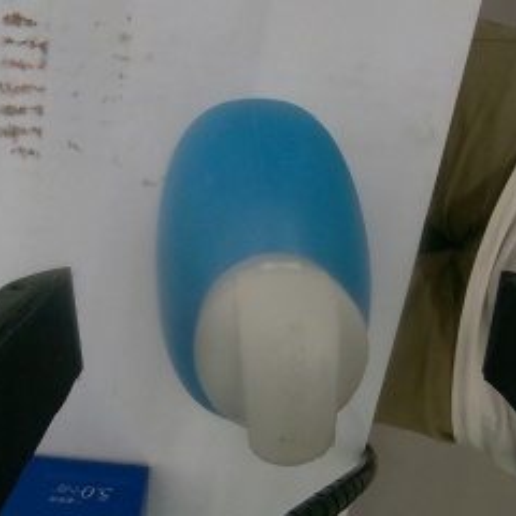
gripper aperture needed for the cap in centimeters?

3.3 centimeters

What depth would a depth sensor at the camera report for the cap in centimeters?

8.0 centimeters

